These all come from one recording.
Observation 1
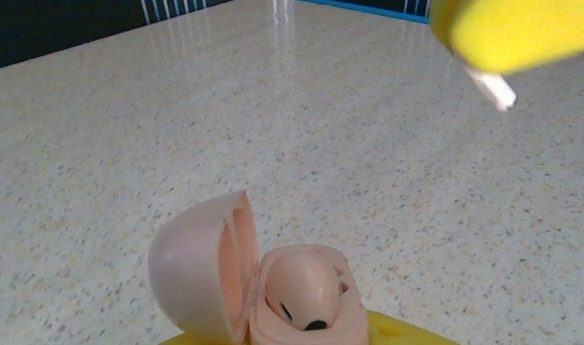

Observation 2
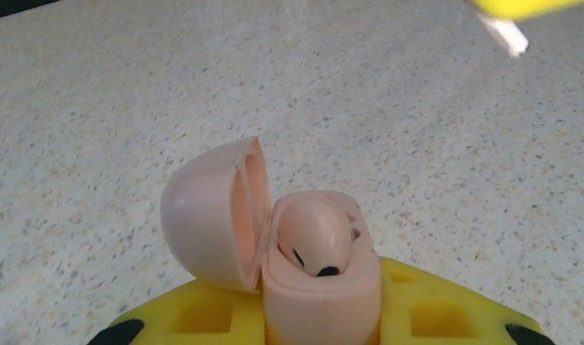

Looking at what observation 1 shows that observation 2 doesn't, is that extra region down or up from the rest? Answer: up
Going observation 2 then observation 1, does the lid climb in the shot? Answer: no
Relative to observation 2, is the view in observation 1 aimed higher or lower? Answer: higher
